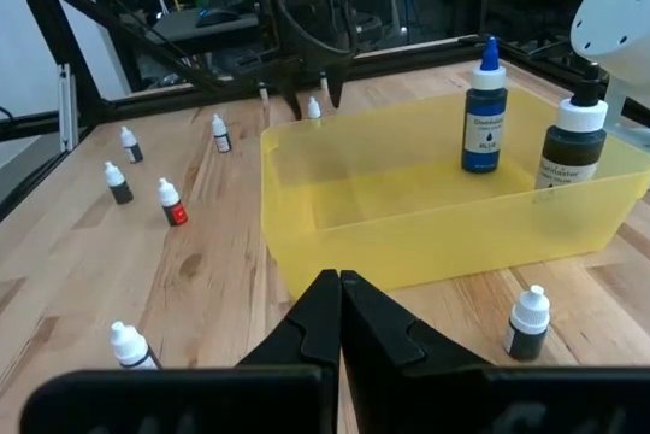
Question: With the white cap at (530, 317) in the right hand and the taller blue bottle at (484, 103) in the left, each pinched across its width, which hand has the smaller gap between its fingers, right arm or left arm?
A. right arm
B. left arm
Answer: A

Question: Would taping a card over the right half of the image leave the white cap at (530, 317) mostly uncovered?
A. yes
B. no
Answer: B

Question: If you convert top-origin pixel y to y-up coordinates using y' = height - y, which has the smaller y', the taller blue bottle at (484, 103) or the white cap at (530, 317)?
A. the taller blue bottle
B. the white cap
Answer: B

